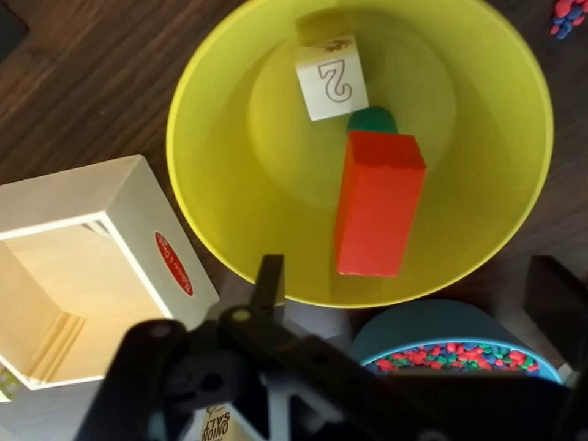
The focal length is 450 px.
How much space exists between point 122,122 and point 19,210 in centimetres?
7.5

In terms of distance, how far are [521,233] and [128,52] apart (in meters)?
0.272

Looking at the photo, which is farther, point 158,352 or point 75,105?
point 75,105

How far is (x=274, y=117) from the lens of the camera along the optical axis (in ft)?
0.843

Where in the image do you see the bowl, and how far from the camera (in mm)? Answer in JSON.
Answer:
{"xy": [493, 184], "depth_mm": 230}

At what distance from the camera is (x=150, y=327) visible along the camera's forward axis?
0.355 ft

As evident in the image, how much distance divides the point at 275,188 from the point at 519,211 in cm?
13.9

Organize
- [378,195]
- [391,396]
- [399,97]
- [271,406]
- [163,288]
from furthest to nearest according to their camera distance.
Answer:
[163,288] > [399,97] > [378,195] > [271,406] > [391,396]

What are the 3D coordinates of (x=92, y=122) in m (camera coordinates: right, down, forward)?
(-0.118, -0.058, 0.272)

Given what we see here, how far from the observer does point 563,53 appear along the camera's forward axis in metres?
0.233

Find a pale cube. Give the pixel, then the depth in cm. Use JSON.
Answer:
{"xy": [334, 82], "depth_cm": 20.8}

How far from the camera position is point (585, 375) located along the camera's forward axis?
0.084 metres

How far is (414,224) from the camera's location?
0.272 meters

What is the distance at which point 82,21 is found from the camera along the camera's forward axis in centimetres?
23.8

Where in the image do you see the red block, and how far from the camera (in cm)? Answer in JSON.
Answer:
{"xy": [380, 215], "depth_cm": 18.6}

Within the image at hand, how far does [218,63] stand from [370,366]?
9.45 inches

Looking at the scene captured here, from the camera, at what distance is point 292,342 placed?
98 millimetres

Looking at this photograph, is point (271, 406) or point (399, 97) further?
point (399, 97)

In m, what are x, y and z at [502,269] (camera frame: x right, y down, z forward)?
(0.155, 0.036, 0.326)

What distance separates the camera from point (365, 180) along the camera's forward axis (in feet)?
0.579
